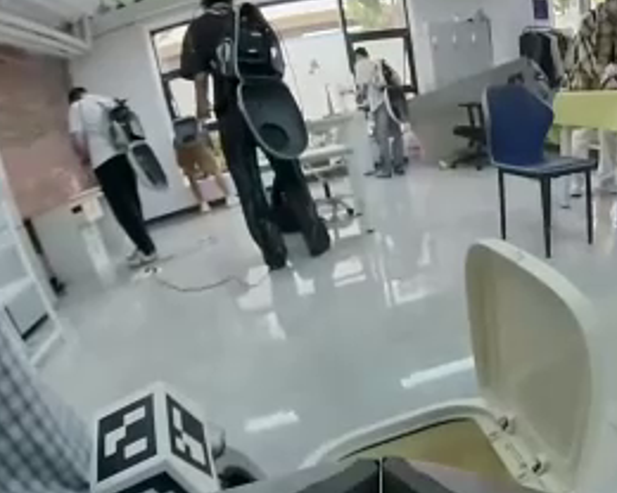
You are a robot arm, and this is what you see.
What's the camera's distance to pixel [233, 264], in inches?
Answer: Around 96.7 in.
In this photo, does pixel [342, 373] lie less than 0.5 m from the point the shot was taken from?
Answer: no
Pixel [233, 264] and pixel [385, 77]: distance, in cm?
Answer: It comes to 285.4 cm.
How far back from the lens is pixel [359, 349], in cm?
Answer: Roughly 121.2 cm from the viewpoint.
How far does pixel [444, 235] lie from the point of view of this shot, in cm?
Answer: Looks like 206.1 cm.
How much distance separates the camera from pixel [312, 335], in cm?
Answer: The depth is 138.0 cm.
